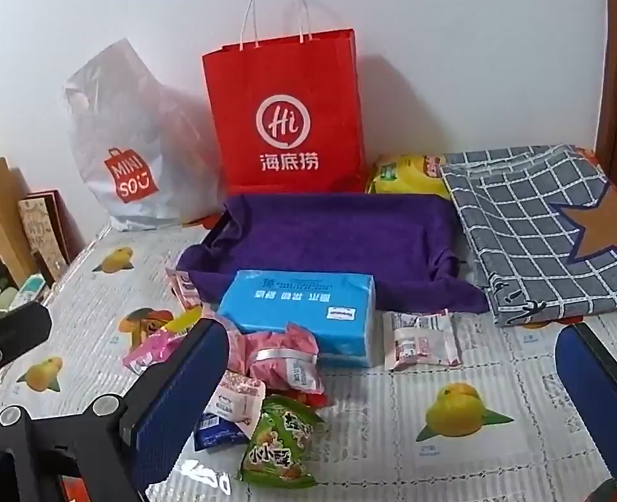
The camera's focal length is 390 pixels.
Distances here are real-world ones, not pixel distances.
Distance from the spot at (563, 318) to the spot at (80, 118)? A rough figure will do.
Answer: 73 centimeters or so.
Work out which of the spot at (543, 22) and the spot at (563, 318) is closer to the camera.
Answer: The spot at (563, 318) is closest.
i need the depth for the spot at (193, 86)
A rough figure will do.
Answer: The depth is 67 centimeters.
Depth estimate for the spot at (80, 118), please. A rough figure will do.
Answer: About 53 centimeters.
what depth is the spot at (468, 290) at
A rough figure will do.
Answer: Around 41 centimeters.
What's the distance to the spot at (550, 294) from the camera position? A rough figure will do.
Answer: Somewhere near 36 centimeters.
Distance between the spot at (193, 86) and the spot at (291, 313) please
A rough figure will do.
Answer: Estimated: 51 centimeters.
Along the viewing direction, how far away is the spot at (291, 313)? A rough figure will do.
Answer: Approximately 37 centimeters.
